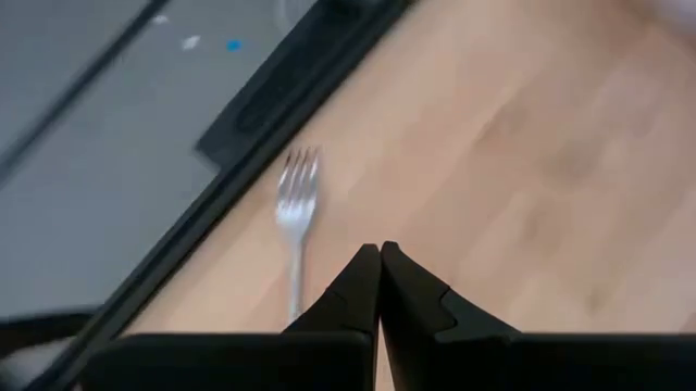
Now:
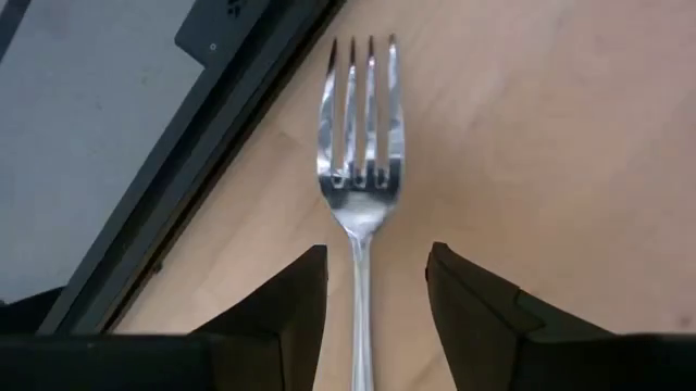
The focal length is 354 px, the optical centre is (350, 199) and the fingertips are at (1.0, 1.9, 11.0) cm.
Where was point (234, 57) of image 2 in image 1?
[241, 159]
